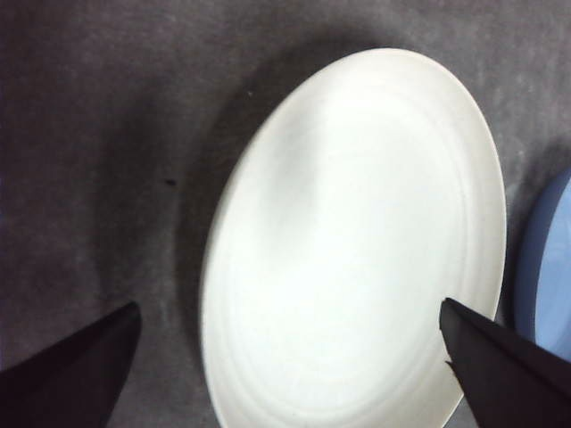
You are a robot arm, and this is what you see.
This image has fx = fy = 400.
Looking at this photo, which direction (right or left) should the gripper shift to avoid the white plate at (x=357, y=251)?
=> left
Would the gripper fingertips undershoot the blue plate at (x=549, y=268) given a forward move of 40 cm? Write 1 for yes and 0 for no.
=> 0
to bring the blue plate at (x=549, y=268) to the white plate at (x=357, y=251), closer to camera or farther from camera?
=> closer
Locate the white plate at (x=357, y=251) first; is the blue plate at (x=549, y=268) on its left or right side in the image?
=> right
